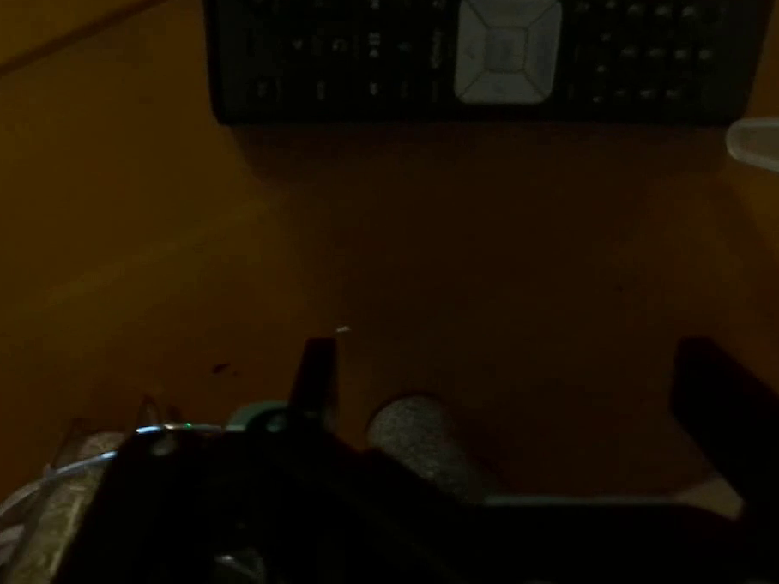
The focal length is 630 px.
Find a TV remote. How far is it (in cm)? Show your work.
Position in the image: (387, 95)
Edge pixels: (206, 46), (763, 46)
Span in pixels = 763 − 206 = 557 px
Real span ≈ 19.9 cm
Depth = focal length × real span ÷ span in pixels = 630 × 19.9 ÷ 557 = 22.5 cm
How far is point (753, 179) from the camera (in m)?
0.266
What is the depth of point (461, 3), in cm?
20.7
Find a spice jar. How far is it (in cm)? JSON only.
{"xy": [417, 430], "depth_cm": 26.8}
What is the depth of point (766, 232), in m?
0.277
